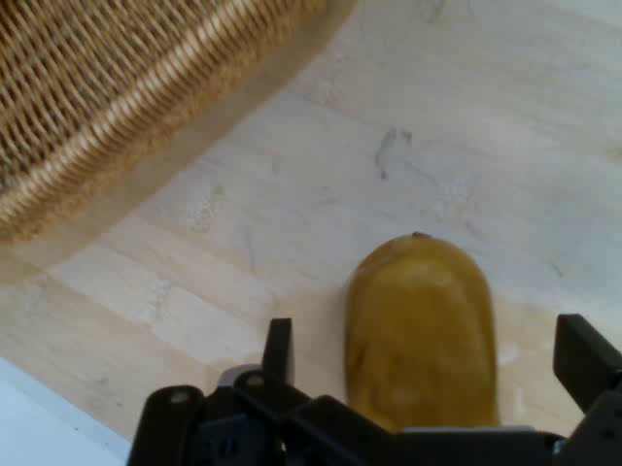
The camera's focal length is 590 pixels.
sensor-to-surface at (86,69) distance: 27.2 centimetres
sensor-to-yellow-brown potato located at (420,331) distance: 18.8 centimetres
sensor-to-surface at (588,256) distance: 22.3 centimetres
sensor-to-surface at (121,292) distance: 26.7 centimetres
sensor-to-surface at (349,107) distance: 25.4 centimetres
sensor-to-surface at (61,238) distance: 27.8 centimetres
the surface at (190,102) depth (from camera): 21.1 centimetres
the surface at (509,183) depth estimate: 23.4 centimetres
